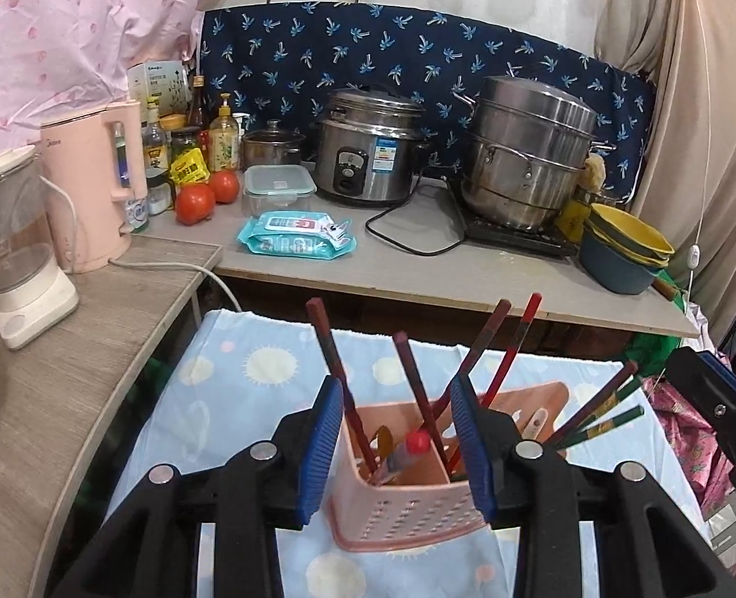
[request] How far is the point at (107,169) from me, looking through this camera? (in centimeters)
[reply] approximately 39.9 centimeters
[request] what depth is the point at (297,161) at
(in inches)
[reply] approximately 35.8 inches
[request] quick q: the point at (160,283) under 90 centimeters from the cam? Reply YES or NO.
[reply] YES
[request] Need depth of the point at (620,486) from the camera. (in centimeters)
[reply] approximately 5.6 centimeters
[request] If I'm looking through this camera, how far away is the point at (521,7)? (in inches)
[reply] approximately 29.8 inches
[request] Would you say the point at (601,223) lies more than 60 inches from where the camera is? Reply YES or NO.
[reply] NO
